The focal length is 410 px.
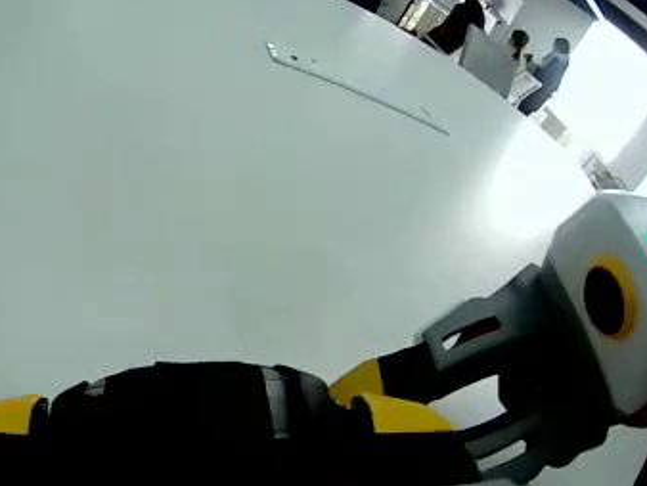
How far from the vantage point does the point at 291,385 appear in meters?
0.093

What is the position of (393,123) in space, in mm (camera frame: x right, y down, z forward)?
(93, -148, 491)

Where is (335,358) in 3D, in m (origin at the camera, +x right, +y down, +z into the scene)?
(0.009, 0.064, 0.219)

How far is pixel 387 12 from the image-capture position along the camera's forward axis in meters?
3.337

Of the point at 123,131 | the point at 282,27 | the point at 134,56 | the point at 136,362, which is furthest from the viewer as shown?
the point at 282,27

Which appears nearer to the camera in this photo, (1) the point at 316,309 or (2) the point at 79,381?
(2) the point at 79,381

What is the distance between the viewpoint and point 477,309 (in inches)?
7.36

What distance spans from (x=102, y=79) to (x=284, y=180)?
16.2 centimetres

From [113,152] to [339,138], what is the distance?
223mm

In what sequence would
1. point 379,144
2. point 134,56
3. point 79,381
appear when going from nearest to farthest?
point 79,381 → point 134,56 → point 379,144

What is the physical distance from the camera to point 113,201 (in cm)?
19.7

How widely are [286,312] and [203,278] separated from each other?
0.163 feet

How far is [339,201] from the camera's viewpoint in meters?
0.312

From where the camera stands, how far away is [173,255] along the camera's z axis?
200 mm

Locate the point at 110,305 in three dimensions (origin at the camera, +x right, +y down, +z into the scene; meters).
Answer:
(-0.096, 0.030, 0.163)

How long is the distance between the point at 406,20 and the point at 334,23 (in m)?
3.600

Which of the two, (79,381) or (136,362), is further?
(136,362)

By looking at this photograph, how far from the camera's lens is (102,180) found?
20.1 cm

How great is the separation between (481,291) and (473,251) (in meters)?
0.052

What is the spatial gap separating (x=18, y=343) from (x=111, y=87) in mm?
209

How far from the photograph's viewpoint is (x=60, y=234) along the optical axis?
167 millimetres

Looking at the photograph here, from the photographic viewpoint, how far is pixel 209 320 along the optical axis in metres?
0.190

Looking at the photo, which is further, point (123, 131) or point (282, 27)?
point (282, 27)
